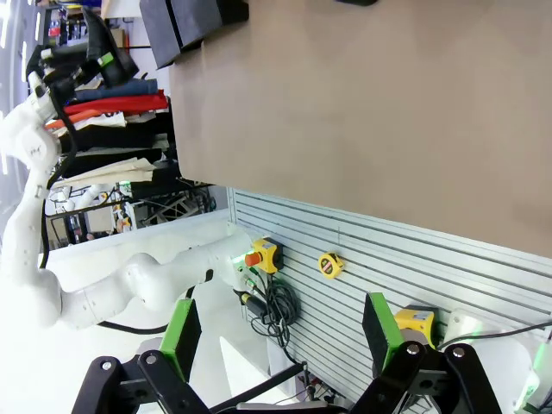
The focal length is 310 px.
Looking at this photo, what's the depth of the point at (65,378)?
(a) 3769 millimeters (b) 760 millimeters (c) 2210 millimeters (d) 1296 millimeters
d
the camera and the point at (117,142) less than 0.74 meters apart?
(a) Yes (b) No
b
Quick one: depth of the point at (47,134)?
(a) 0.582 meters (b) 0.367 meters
a
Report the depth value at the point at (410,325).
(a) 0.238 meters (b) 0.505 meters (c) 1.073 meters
b
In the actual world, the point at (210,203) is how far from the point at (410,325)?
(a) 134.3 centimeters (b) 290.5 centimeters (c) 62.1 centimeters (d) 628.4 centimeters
b
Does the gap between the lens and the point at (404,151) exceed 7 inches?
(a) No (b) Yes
b
